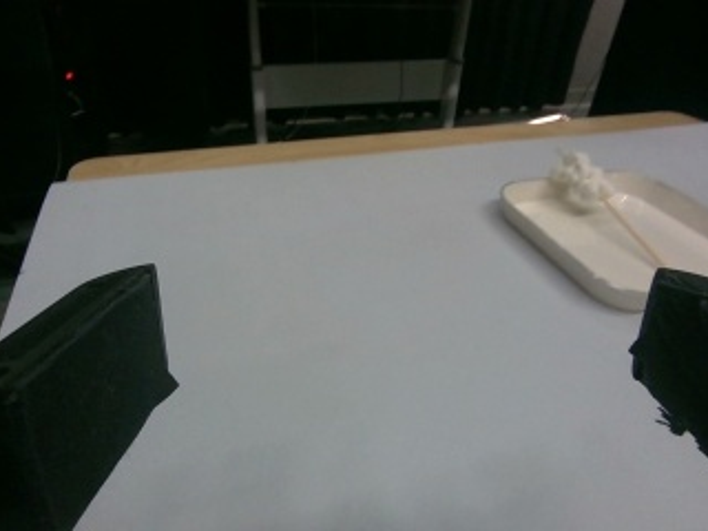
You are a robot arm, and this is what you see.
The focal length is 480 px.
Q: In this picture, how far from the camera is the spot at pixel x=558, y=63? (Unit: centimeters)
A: 231 centimetres
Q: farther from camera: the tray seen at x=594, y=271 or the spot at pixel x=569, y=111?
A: the spot at pixel x=569, y=111
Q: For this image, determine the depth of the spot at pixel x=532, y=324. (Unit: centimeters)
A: 28 centimetres
